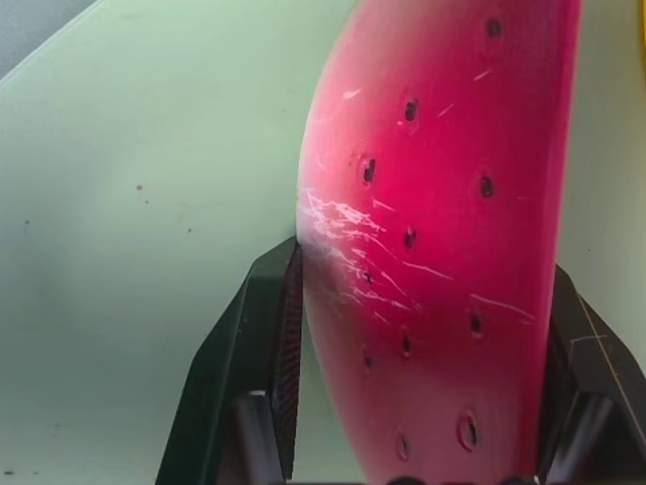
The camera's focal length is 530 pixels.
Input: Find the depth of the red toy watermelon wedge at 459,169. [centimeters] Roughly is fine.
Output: Approximately 8 centimeters.
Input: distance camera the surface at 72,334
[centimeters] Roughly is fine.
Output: Approximately 13 centimeters.
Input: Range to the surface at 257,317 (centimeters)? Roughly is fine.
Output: Approximately 10 centimeters.
